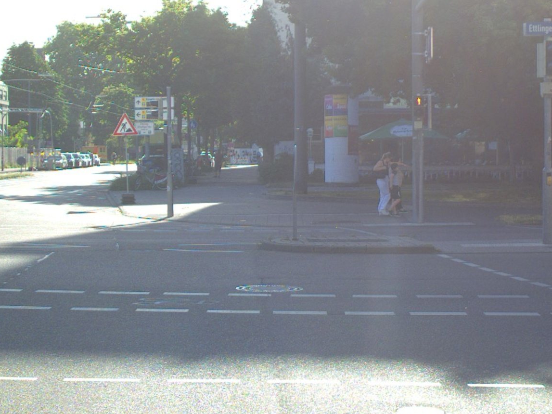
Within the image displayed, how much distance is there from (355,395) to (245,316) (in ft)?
17.3

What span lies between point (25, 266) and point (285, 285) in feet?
13.0

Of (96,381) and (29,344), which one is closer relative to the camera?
(96,381)

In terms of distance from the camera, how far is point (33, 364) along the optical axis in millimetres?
12356

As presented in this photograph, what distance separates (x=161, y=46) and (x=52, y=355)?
211 feet

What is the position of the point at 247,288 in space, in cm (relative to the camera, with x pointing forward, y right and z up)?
(1919, -33, -94)

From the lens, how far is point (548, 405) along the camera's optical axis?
1077 cm

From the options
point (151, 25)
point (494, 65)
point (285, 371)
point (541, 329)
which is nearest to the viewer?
point (285, 371)

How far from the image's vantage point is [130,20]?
7869 cm

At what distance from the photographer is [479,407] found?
1057 centimetres

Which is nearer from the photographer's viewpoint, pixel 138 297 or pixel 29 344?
pixel 29 344

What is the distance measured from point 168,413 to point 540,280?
35.0 ft

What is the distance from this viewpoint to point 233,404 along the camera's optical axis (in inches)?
418

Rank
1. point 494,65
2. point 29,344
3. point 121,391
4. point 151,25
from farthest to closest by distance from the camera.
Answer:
point 151,25 > point 494,65 > point 29,344 > point 121,391

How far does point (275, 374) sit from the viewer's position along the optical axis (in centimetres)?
1189

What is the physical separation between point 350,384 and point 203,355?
1786 mm

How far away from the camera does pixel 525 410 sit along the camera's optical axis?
1048 centimetres

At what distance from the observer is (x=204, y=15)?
76156mm

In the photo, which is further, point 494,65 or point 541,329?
point 494,65

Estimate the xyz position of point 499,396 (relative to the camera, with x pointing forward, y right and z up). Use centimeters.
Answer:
(1110, 150, -127)

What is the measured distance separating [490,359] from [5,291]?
6727mm

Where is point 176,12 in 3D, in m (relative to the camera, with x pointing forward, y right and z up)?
(79.21, -4.80, 9.28)

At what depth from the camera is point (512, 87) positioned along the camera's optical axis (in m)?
47.5
